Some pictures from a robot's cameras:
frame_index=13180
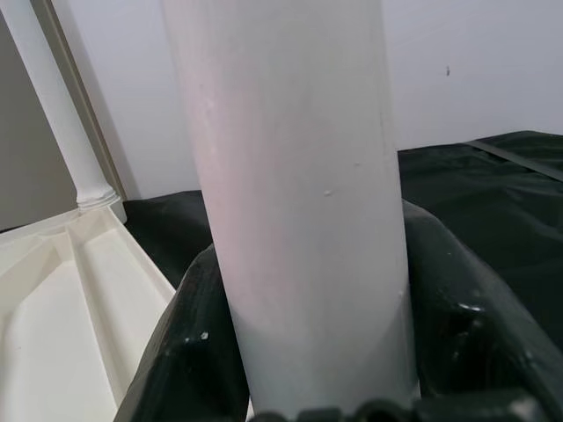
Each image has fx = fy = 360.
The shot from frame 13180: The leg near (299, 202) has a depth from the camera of 2.2 inches.
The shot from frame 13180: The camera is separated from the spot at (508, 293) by 2.2 inches.
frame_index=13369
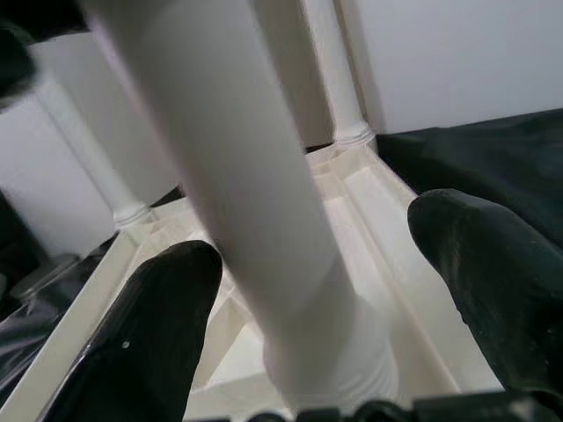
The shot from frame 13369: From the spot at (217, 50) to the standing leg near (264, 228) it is 1.5 inches.
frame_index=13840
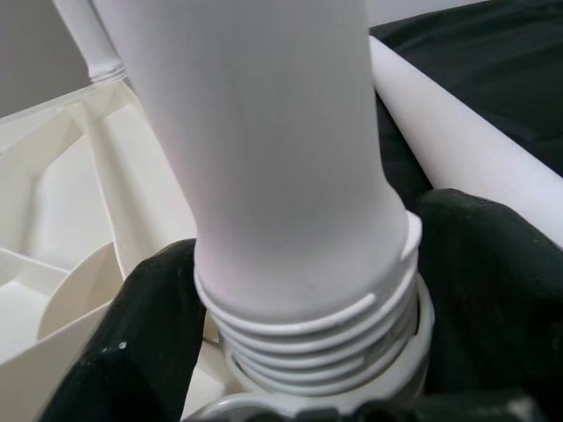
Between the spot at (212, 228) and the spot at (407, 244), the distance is 1.4 inches.
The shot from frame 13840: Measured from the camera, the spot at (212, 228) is 2.3 inches away.
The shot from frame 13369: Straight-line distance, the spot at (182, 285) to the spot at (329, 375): 1.9 inches.
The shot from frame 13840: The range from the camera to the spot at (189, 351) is 3.0 inches.
